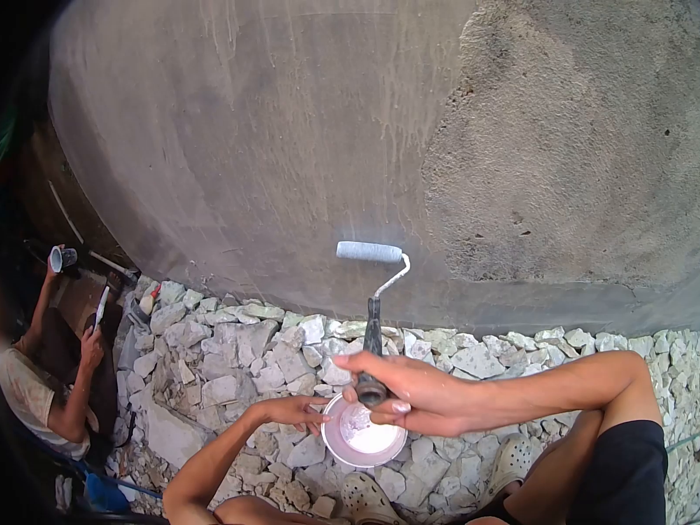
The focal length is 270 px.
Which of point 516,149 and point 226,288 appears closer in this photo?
point 516,149

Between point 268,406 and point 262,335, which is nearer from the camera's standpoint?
point 268,406

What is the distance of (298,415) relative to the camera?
430 mm

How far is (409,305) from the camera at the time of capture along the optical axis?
0.67 meters

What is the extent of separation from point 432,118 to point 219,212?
1.457 ft

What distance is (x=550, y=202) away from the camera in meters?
0.33

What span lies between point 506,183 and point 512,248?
0.487 ft

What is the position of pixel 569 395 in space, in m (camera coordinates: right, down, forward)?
(0.209, 0.134, 0.174)

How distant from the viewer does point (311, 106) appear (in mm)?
315

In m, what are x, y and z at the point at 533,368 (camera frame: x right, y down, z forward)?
(0.504, 0.302, 0.586)

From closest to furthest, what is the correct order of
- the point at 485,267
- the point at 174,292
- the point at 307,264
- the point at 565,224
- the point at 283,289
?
1. the point at 565,224
2. the point at 485,267
3. the point at 307,264
4. the point at 283,289
5. the point at 174,292

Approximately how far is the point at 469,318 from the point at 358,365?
0.53 m

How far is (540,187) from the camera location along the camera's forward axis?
12.51 inches

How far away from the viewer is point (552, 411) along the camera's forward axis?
0.596 feet

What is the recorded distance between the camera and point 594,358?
18.3 cm

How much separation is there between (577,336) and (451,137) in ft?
2.31

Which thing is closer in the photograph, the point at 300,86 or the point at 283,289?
the point at 300,86

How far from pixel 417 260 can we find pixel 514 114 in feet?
1.07

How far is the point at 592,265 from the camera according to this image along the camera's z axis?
0.40 metres

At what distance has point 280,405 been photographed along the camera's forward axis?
1.380ft

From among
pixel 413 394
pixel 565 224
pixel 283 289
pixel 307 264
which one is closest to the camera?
pixel 413 394

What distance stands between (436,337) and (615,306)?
0.56 m

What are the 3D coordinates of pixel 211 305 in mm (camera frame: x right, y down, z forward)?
(-482, 142, 835)
